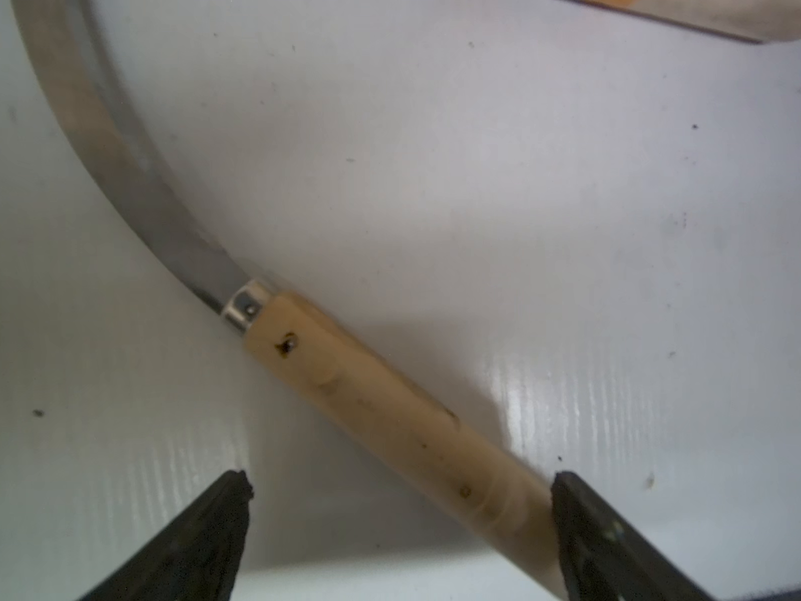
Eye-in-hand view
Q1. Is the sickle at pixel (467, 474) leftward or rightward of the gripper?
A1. Right

